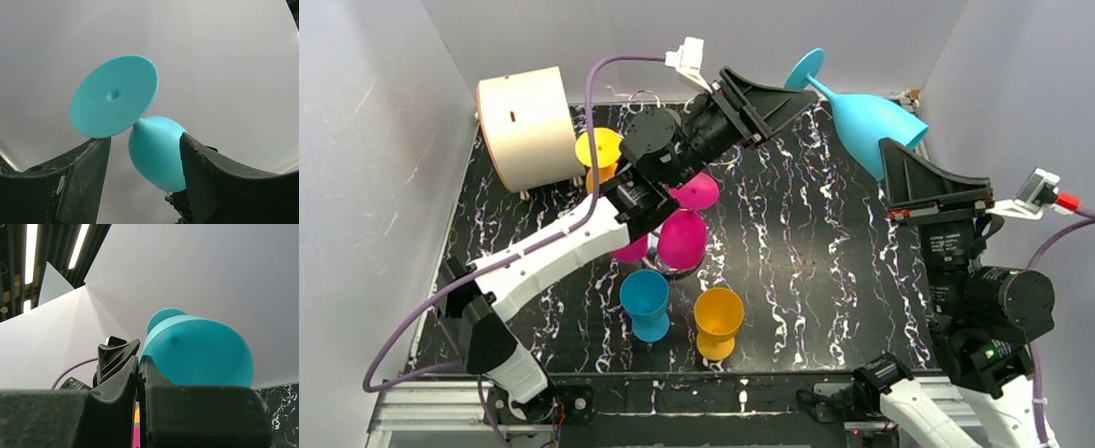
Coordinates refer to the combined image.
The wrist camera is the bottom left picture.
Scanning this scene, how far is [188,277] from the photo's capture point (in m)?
0.75

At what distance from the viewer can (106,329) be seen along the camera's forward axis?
106.8 centimetres

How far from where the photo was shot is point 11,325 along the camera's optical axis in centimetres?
81.8

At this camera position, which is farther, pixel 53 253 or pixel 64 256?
pixel 64 256

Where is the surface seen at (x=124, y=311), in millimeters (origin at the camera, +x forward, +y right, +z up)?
(1046, -141, 152)

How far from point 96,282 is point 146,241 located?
0.42 meters

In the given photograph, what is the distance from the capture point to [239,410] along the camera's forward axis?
3.2 centimetres

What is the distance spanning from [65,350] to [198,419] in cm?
97.1

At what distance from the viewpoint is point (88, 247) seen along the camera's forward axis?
9.577ft

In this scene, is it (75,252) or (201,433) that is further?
(75,252)

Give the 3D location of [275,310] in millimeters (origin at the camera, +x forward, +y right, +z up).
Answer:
(625, 434, 94)

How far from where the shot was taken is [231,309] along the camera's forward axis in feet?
2.34

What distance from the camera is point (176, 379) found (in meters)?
0.18

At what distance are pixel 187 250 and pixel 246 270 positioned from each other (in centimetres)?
22.8

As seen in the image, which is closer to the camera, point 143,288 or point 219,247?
point 219,247

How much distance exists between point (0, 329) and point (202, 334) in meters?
0.93

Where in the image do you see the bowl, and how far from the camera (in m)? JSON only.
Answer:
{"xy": [201, 357], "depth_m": 0.178}

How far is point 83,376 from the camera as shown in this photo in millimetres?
906
